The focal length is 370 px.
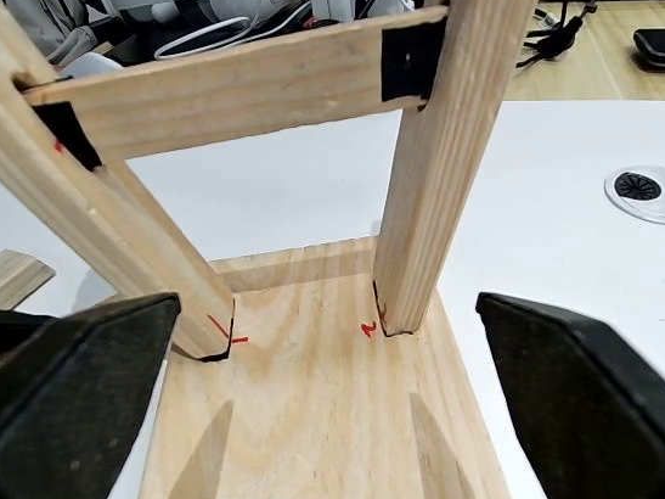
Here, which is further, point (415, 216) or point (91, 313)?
point (415, 216)

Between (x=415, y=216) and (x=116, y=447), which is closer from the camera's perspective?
(x=116, y=447)

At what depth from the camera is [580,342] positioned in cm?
6.2

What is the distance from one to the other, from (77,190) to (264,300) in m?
0.100

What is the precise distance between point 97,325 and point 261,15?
51.1 cm

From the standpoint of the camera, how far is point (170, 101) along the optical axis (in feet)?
0.354

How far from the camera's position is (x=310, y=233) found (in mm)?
258

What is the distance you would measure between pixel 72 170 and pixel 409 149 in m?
0.108

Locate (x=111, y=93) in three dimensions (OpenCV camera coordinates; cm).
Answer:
(-6.0, -4.2, 10.4)

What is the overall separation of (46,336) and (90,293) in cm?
21.0

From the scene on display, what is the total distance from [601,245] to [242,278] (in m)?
0.209

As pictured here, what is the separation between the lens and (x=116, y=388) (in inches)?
2.70

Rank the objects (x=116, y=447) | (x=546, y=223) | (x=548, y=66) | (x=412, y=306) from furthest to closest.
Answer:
(x=548, y=66), (x=546, y=223), (x=412, y=306), (x=116, y=447)

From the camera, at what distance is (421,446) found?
0.132 m

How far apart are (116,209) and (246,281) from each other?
0.087 m

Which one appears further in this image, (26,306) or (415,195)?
(26,306)

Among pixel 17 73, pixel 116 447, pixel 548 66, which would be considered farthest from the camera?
pixel 548 66

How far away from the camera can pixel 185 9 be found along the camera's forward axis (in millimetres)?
493

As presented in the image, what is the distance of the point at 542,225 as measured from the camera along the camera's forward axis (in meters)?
0.236

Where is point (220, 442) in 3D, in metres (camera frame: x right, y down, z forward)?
(-0.045, 0.077, 0.142)

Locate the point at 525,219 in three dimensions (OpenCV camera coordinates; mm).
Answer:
(124, -19, 241)

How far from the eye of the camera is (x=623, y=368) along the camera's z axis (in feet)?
0.184

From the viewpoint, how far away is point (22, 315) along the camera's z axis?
0.186 m
